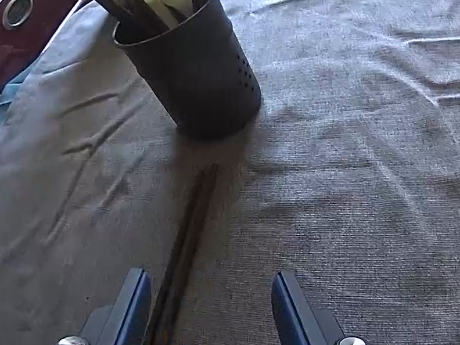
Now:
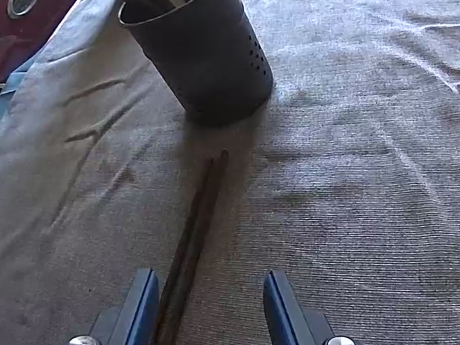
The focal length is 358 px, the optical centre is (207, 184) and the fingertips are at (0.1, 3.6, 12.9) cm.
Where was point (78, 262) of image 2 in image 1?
[76, 269]
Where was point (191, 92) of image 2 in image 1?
[182, 108]
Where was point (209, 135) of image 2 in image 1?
[200, 149]
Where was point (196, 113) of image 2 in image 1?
[187, 128]
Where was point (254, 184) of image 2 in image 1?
[243, 196]
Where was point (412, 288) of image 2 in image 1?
[392, 294]
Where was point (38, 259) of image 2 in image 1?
[38, 267]
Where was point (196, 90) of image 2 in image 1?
[186, 107]
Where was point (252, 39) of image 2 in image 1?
[240, 58]
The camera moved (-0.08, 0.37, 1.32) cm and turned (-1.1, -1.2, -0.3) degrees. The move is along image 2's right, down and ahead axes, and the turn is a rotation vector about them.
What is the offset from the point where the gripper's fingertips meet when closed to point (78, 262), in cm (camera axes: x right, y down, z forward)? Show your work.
Match in image 1: (76, 269)
Lens distortion: too large to triangulate
Estimated depth ≈ 25.6 cm
Right of the camera ≈ -9.9 cm
Down from the camera ≈ 5.9 cm
Offset = (right, down, depth) − fingertips = (-9.9, 5.9, 25.6) − (0.1, 3.6, 12.9) = (-10.0, 2.3, 12.7) cm
Between the fingers? no
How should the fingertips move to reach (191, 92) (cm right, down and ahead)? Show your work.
Match in image 1: (182, 108)
Lens distortion: small
Without the rotation = (182, 108) rotated by (1.1, 1.2, 0.3) degrees = (190, 101)
Disparity in y = 101 − 92 = 9 px, too small to triangulate
Estimated depth ≈ 23.9 cm
Right of the camera ≈ -1.1 cm
Down from the camera ≈ -6.3 cm
Offset = (right, down, depth) − fingertips = (-1.1, -6.3, 23.9) − (0.1, 3.6, 12.9) = (-1.2, -9.9, 11.0) cm
Between the fingers? no
